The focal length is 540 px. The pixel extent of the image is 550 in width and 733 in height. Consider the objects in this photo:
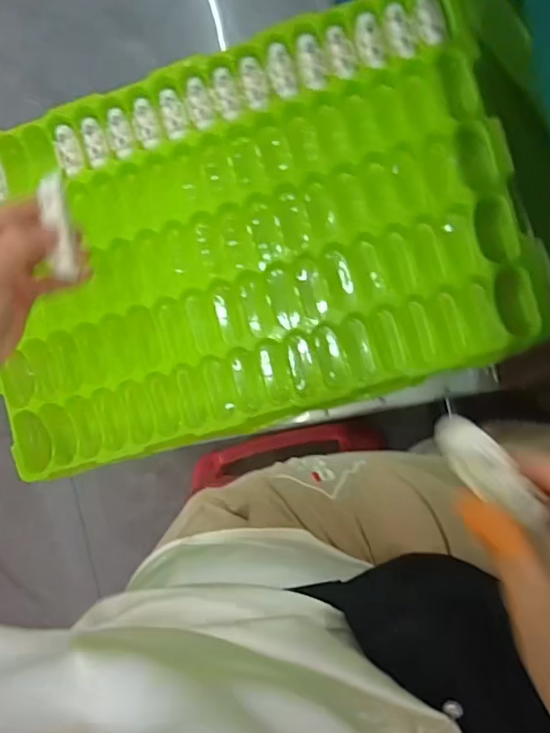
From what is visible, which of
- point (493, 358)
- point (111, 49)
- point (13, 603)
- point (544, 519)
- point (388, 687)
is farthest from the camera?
point (111, 49)

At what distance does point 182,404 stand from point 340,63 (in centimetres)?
39.5

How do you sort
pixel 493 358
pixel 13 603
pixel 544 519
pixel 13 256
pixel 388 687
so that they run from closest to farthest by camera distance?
pixel 544 519 → pixel 388 687 → pixel 13 256 → pixel 493 358 → pixel 13 603

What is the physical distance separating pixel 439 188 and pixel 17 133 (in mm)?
463

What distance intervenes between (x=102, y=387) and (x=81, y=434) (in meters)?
0.063

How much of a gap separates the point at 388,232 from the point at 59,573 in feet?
3.299

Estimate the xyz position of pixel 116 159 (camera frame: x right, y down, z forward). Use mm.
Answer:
(-180, -228, 613)

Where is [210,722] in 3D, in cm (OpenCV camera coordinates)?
(-2.3, 12.7, 17.7)

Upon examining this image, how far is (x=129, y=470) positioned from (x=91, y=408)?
1.929ft

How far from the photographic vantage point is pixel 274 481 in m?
0.439

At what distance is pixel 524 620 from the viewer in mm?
249

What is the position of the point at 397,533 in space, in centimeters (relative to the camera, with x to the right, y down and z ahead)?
(8.9, 12.5, 39.5)

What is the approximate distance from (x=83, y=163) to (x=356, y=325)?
357 mm

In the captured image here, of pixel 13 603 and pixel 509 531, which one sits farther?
pixel 13 603

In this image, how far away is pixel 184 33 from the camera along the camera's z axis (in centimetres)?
126.9

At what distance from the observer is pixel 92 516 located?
3.694ft

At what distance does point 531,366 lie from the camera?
2.542 feet

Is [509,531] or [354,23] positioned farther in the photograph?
[354,23]

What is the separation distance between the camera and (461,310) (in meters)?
0.582

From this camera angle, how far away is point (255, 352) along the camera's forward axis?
1.896ft

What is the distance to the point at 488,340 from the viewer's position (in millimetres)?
568

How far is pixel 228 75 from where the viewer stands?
61.7 centimetres

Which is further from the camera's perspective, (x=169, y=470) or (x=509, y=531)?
(x=169, y=470)
